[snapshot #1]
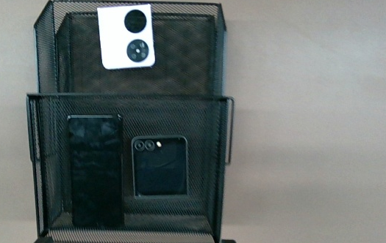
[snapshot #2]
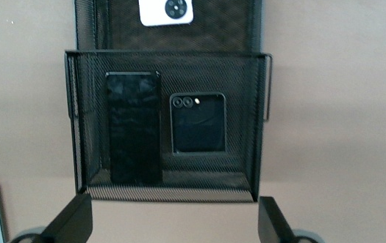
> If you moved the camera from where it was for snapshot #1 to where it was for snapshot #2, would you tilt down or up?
Down
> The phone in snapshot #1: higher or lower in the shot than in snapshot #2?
Lower
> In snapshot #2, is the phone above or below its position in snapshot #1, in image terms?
Above
